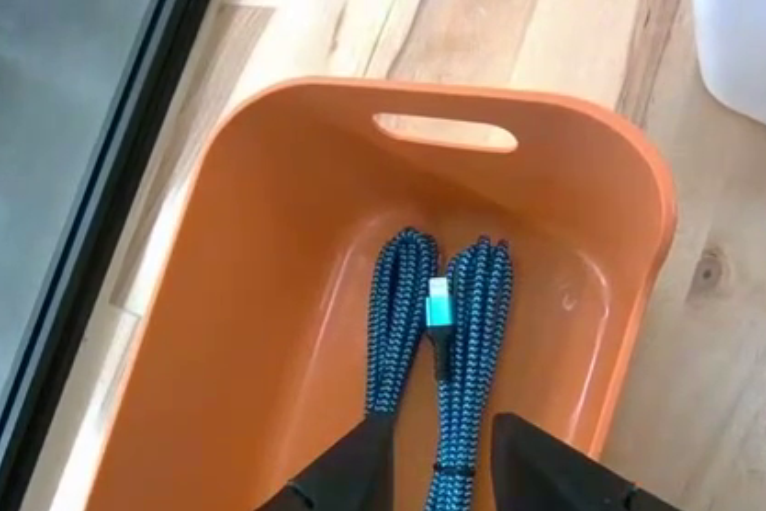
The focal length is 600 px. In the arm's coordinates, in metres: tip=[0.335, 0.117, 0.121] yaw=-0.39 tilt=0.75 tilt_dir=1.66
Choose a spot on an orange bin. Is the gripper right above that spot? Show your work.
Orange bin: at (250, 289)
Going straight down, the gripper lands at: (542, 474)
Offset right in the image ≈ -0.094 m
Offset up in the image ≈ 0.067 m
Image right, in the arm's axes = (cos(yaw), sin(yaw)) = (cos(-0.39), sin(-0.39)) = (0.925, -0.380)
Image up, in the arm's axes = (-sin(yaw), cos(yaw)) = (0.380, 0.925)
Move = offset right × image right + offset up × image up = -0.094 × (0.925, -0.380) + 0.067 × (0.380, 0.925) = (-0.061, 0.098) m
New position = tip + move = (0.335, 0.117) + (-0.061, 0.098) = (0.274, 0.215) m
Length of the move = √((-0.061)² + 0.098²) = 0.115 m
Lined up (within 0.02 m)? 0.115 ≥ 0.02, so no
